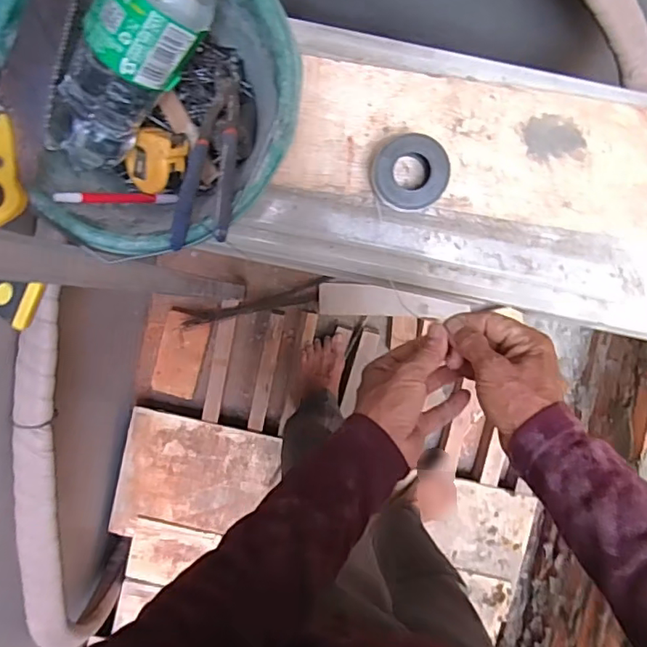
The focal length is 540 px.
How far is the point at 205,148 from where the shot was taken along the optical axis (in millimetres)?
507

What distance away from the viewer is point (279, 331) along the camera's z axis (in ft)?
3.87

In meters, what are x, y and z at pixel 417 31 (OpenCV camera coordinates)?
(0.178, -0.560, 1.000)

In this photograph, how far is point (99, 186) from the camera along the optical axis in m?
0.55

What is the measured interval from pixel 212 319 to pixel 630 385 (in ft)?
2.75

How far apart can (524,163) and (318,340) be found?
64.5 cm

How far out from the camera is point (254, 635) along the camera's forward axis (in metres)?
0.34

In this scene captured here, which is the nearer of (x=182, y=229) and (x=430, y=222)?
(x=182, y=229)

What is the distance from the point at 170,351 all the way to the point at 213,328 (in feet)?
0.35

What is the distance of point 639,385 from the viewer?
104.2cm

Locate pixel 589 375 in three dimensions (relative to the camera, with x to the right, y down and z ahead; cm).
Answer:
(58.3, 11.0, 122.3)

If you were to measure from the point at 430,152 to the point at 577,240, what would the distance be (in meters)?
0.23

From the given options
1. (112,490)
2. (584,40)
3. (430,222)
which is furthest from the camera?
(112,490)

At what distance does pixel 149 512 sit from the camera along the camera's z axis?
1.20m

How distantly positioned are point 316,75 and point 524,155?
263mm

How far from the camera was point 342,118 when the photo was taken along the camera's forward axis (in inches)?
24.38

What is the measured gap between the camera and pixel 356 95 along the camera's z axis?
2.018ft

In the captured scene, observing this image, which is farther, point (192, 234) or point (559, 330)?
point (559, 330)

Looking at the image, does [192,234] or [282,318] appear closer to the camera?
[192,234]

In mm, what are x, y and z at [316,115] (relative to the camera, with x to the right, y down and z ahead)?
(-9, -245, 616)

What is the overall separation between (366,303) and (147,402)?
562 mm

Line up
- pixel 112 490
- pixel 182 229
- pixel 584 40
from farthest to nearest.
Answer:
1. pixel 112 490
2. pixel 584 40
3. pixel 182 229

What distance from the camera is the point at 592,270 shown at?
675mm
